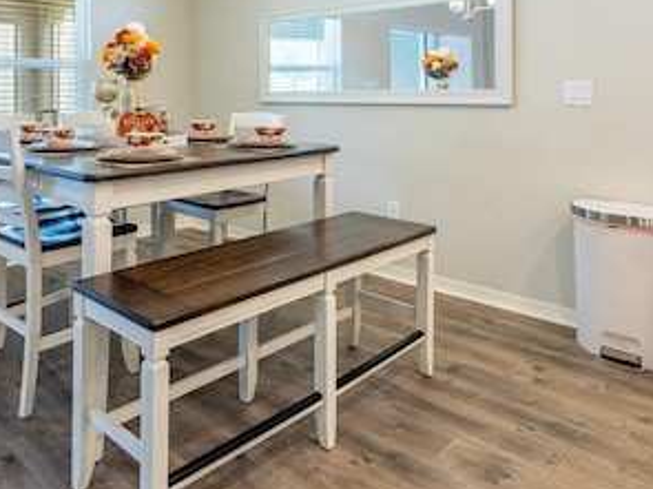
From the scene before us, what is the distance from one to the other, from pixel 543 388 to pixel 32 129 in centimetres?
246

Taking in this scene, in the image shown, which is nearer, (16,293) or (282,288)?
(282,288)

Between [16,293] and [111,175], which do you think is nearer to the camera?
[111,175]

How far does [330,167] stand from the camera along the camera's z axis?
2798mm

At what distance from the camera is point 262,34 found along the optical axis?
4.20m

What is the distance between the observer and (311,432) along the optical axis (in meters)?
2.22

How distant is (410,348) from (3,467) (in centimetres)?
158

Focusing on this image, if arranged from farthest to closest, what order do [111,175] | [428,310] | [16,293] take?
[16,293]
[428,310]
[111,175]

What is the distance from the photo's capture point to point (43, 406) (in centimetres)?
218

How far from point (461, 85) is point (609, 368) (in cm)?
155

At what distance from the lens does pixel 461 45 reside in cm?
340

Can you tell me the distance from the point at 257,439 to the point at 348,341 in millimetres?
1129

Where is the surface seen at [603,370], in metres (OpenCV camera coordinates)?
(1.11, 0.50, 2.92)

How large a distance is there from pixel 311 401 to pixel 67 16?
3.28 m

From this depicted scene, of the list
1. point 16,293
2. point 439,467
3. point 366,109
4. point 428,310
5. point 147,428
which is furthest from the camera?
point 366,109

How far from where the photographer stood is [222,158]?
2213 mm

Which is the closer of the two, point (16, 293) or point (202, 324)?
point (202, 324)

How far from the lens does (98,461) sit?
190 centimetres

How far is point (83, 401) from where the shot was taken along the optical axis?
1707 millimetres

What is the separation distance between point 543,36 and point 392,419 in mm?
2054

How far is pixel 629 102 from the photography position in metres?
3.04

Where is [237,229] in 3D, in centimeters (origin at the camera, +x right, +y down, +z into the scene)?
(-74, -14, 482)

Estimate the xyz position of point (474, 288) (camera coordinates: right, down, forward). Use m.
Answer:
(0.78, 0.22, 3.66)
